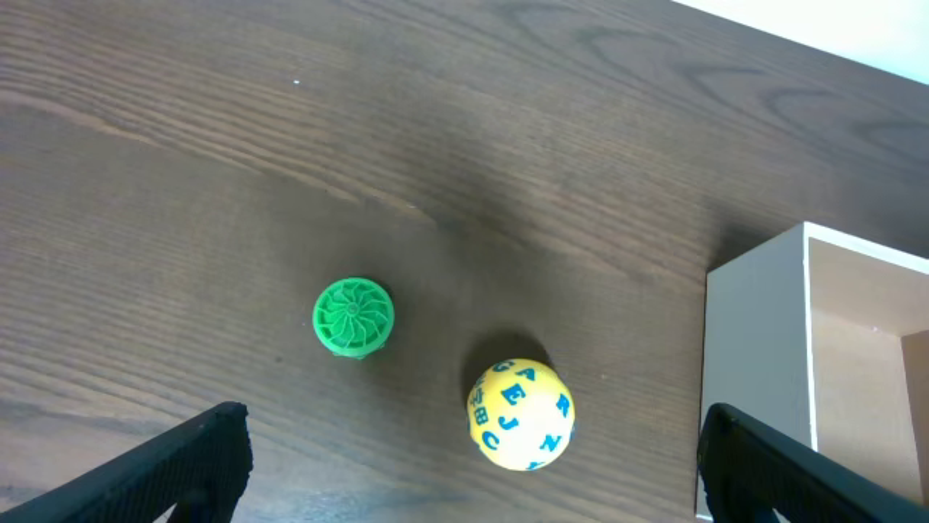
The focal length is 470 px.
Would the gripper's fingertips pass the ball on a forward move of 30 cm?
(A) Yes
(B) No
Answer: A
Which way along the image's horizontal axis does the green round toy need to go to meet the ball? Select left or right.
(A) left
(B) right
Answer: B
Which vertical direction in the image is the green round toy from the ball? Select up or down.
(A) down
(B) up
Answer: B
